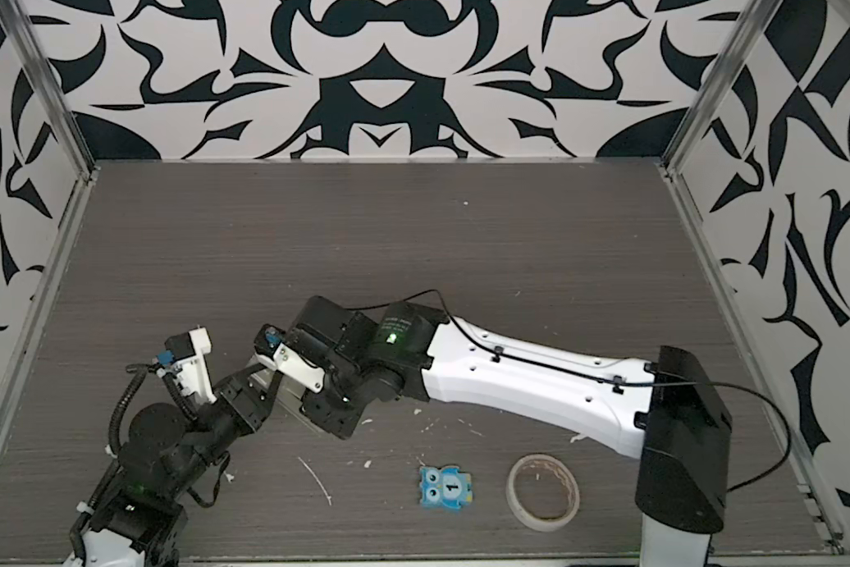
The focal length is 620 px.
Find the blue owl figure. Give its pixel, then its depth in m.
(450, 486), 0.828 m
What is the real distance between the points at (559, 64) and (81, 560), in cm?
101.2
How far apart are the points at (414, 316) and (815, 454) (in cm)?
75.0
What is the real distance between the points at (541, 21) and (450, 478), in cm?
74.2
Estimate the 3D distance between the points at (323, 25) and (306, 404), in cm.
63.9
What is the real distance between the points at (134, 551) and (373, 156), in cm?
84.8
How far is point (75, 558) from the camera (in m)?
0.570
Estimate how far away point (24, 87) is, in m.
1.082
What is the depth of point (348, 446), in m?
0.883
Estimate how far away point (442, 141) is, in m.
1.232
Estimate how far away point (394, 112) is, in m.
1.167
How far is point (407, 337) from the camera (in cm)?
55.9
